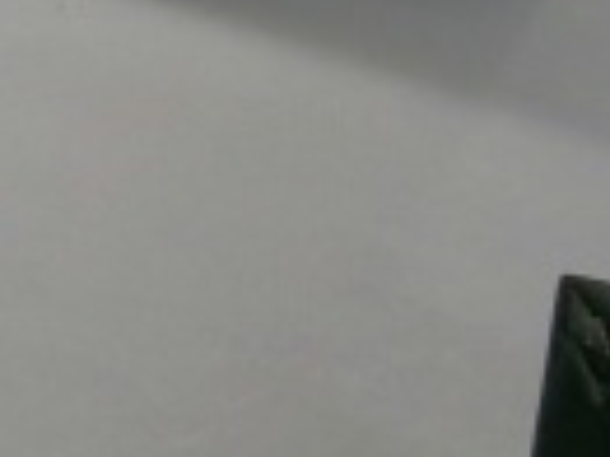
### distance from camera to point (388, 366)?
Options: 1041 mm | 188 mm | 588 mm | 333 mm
188 mm

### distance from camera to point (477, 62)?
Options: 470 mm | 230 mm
230 mm

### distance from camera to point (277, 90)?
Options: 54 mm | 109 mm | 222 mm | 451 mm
222 mm

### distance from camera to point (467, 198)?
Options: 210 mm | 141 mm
210 mm

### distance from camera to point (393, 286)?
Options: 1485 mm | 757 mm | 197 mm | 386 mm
197 mm

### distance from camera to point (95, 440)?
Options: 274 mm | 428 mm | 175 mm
175 mm

